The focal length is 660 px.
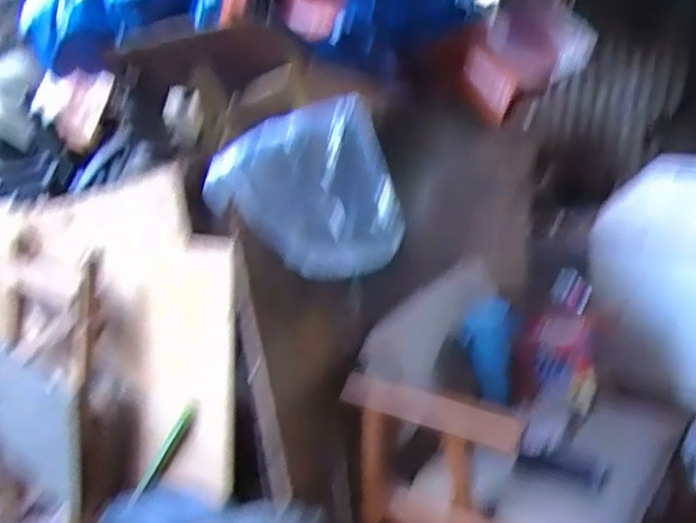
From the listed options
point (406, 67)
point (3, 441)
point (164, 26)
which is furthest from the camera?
point (3, 441)

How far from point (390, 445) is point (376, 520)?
0.570 feet

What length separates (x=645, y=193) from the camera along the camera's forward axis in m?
1.628

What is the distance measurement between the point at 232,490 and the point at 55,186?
1193 millimetres

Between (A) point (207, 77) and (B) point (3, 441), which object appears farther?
(B) point (3, 441)

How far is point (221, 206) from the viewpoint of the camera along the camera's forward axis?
1.164 m

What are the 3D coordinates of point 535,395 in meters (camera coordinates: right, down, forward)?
(0.441, 0.314, 1.543)

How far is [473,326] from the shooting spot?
1499 mm

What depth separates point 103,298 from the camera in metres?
1.698

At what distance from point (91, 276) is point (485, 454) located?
1.071 meters

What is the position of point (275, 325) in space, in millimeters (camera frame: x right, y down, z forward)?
(-144, 126, 1305)

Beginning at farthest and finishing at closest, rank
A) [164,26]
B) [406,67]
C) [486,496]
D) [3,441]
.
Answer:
[3,441] > [164,26] > [406,67] > [486,496]

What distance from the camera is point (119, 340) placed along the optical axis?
5.756 ft

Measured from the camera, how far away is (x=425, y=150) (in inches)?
60.44

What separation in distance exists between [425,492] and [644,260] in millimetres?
792

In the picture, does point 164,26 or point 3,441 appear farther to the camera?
point 3,441

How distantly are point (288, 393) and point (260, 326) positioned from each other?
0.165 m

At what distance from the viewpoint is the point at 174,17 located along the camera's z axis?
1596mm

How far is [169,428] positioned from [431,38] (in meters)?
1.158

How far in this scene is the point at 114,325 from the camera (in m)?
1.740

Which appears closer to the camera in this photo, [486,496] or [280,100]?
[486,496]

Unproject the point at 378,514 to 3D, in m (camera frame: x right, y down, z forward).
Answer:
(0.064, 0.537, 1.396)

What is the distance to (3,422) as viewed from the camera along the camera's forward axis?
6.798ft
